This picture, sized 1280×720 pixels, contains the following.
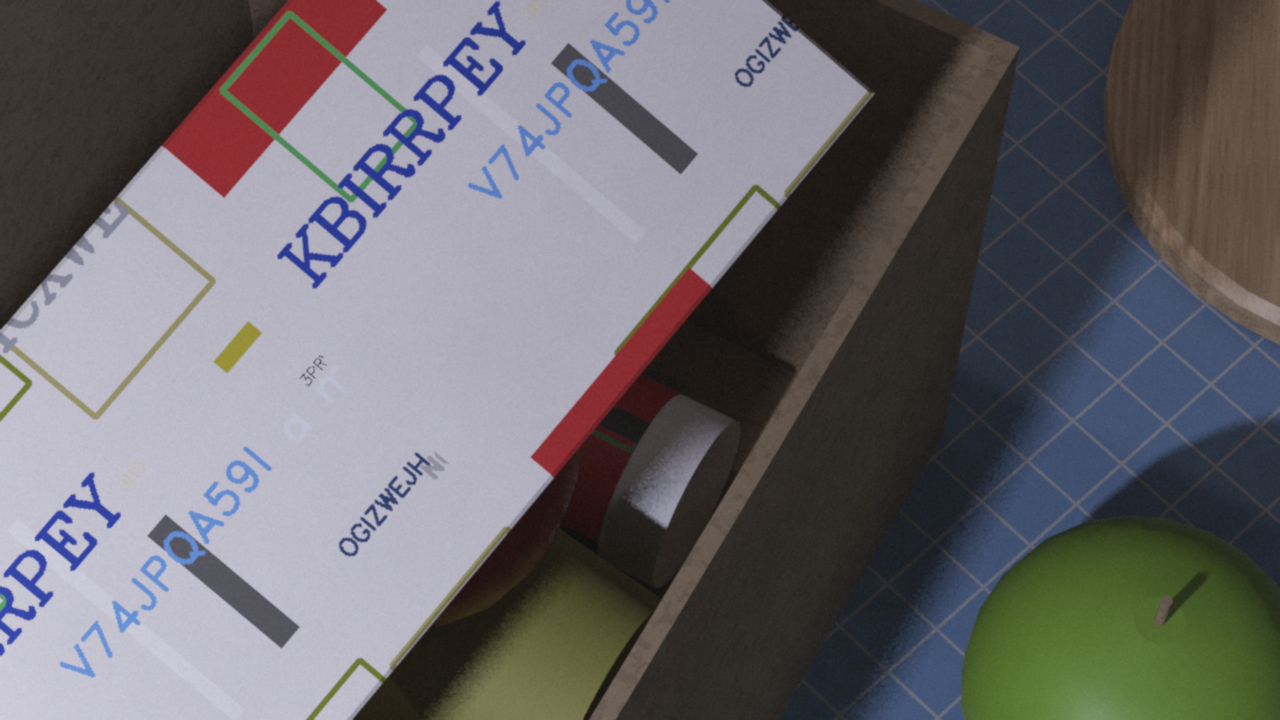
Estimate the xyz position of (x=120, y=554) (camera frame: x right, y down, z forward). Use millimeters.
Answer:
(-93, 35, 645)

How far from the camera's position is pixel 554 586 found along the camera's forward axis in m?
0.794

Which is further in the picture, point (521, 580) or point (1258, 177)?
point (1258, 177)

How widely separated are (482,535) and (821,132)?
0.098 metres

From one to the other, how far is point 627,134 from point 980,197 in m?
0.149

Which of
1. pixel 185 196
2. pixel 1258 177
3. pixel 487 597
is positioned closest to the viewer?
pixel 185 196

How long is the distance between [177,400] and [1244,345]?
1.169 ft

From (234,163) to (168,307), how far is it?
0.094 feet

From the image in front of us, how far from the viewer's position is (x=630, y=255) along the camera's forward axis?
66.3 centimetres

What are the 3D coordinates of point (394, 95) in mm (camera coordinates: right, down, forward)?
(-45, -48, 659)

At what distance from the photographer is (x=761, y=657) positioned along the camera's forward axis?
798mm

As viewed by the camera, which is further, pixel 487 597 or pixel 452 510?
pixel 487 597

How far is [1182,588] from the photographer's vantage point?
0.800 m

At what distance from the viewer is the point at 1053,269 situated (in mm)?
925

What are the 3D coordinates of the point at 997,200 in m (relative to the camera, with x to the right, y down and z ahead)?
(0.093, -0.041, 0.935)

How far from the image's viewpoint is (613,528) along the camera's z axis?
0.847m

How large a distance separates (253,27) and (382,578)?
0.285 m

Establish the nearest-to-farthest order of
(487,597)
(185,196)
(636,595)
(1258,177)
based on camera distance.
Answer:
(185,196) → (487,597) → (636,595) → (1258,177)

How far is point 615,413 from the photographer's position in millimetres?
848

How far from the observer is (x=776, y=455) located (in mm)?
706

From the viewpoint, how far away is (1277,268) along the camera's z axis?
0.910m

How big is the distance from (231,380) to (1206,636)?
25.2 centimetres
